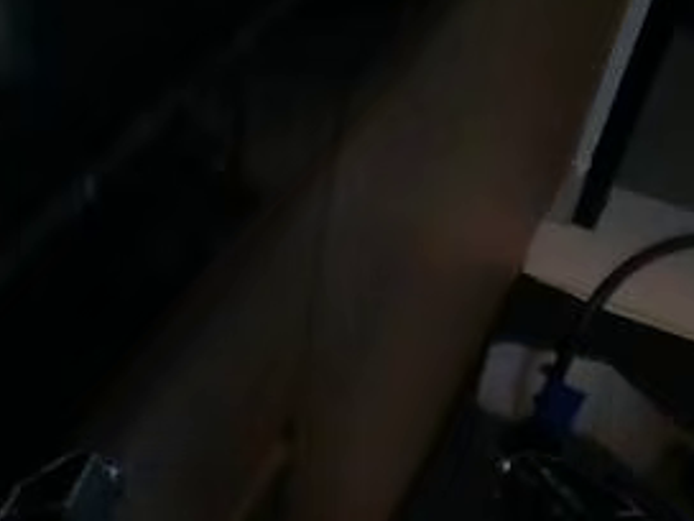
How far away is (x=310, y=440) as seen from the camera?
1.429 feet

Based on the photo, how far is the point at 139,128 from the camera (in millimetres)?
153

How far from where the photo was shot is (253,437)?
1.128 feet

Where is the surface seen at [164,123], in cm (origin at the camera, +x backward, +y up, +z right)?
(-15.6, 2.0, -2.8)

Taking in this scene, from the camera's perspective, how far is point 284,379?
0.350 m

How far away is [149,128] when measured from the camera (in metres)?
0.153

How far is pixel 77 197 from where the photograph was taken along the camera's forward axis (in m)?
0.140

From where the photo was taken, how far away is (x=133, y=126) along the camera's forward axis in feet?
0.503

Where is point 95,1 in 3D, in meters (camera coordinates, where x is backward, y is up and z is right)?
(-0.178, 0.044, -0.043)

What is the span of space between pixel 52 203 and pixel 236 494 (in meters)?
0.229

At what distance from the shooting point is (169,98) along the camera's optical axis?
16.0 centimetres

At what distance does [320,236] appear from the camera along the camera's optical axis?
331 mm

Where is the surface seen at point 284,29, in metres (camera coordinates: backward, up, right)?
(-0.188, 0.041, -0.012)
